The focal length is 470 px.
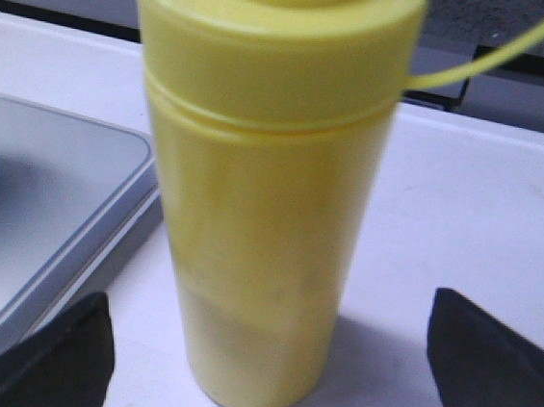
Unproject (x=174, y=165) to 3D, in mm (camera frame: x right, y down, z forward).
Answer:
(-23, -9, 114)

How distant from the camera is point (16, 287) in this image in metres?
0.197

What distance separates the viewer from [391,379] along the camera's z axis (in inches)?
8.19

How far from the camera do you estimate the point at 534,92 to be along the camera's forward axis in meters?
0.342

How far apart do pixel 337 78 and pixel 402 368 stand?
0.163m

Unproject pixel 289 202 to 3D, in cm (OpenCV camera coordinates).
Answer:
(0.4, 0.0, 11.0)

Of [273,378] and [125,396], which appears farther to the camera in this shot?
[125,396]

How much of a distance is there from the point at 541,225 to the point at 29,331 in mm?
273

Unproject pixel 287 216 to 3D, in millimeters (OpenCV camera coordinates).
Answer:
(4, 3, 113)

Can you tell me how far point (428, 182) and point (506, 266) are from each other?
73mm

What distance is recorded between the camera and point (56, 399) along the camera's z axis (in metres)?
0.087

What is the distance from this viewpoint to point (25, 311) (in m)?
0.197

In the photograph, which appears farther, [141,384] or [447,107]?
[447,107]

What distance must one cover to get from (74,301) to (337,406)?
0.131m

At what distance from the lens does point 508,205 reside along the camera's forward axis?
29.2 cm

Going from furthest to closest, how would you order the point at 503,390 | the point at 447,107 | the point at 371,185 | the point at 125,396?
1. the point at 447,107
2. the point at 125,396
3. the point at 371,185
4. the point at 503,390

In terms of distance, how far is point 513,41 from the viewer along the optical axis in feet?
1.012

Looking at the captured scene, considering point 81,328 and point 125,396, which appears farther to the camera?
point 125,396

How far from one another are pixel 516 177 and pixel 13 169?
0.985ft

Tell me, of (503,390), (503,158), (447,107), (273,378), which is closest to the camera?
(503,390)

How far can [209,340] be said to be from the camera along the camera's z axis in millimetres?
167

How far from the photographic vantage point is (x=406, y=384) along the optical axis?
0.207 metres
